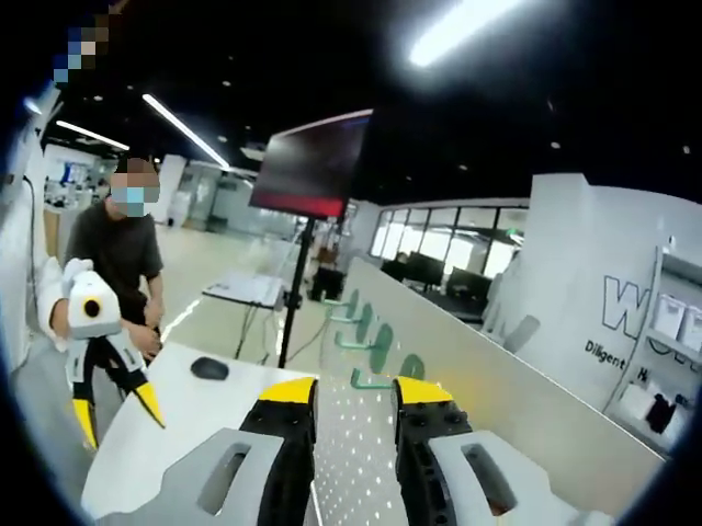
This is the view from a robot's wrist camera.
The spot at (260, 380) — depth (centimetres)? Seen from the camera, the spot at (260, 380) lies at a depth of 50.0 centimetres.
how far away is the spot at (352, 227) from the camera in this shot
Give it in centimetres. From the lens, the spot at (352, 227) is about 492.0 centimetres away.
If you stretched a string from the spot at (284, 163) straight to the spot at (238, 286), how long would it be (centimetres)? The spot at (238, 286) lies at a distance from the spot at (284, 163) of about 48.7 centimetres.
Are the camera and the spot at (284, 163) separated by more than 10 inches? yes
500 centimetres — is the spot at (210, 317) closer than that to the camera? yes
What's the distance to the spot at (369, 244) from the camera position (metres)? The spot at (369, 244) has a depth from the camera of 5.106 metres.
